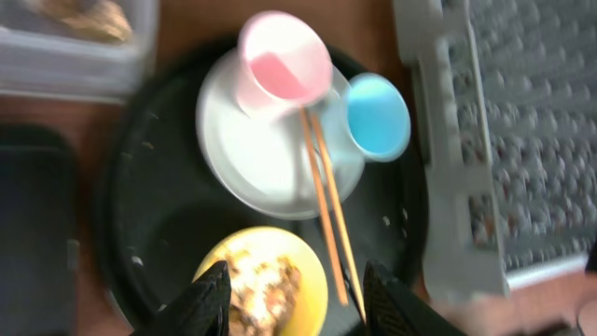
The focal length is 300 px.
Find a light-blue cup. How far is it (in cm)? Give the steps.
Position in the image: (366, 126)
Endpoints: (322, 118), (408, 116)
Apparent size = √((408 - 322)² + (118 - 116)²) = 86 px
Real size ≈ 8.6 cm
Distance = focal length × real size / apparent size = 300 × 8.6 / 86 = 30.0 cm
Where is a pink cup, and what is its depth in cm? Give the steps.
Position in the image: (284, 74)
Endpoints: (240, 64), (332, 69)
Apparent size = √((332 - 240)² + (69 - 64)²) = 92 px
Real size ≈ 7.9 cm
Distance = focal length × real size / apparent size = 300 × 7.9 / 92 = 25.8 cm
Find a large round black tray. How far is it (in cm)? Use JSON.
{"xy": [169, 211], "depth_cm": 28.0}
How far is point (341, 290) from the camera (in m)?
0.298
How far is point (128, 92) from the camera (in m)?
0.275
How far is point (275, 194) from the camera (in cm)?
32.2
